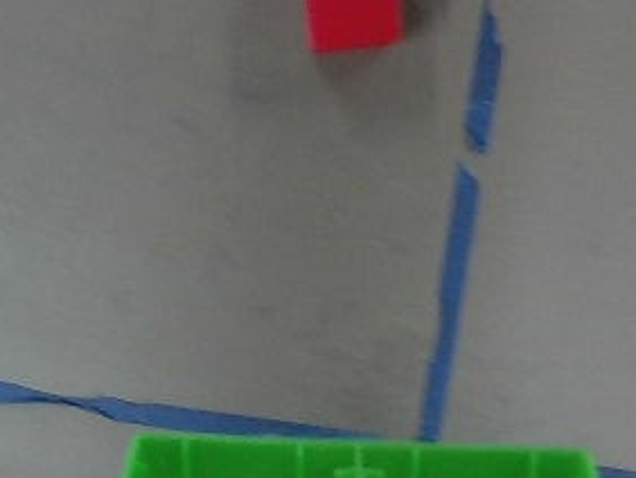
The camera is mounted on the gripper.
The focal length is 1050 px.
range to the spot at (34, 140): 394 millimeters.
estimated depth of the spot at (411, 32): 390 millimeters.
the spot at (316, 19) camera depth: 360 millimeters.
